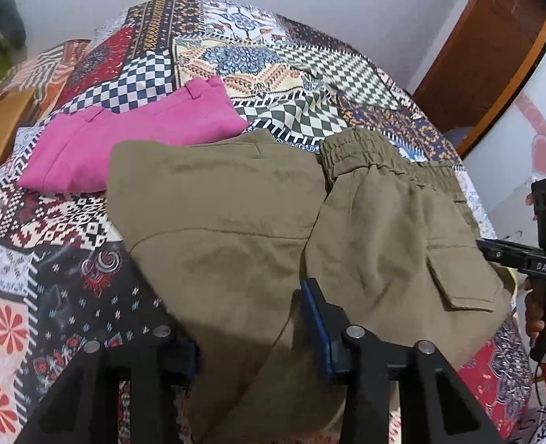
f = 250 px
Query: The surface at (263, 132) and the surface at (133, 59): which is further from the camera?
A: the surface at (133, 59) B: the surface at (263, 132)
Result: A
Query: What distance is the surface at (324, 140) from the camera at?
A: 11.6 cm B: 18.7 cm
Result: B
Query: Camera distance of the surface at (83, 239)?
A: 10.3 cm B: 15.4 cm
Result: B
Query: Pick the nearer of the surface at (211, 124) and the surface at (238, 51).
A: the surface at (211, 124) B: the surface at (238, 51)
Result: A
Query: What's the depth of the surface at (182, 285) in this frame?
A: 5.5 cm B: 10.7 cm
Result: B
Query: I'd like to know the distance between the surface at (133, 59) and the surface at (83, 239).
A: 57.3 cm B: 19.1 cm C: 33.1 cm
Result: C
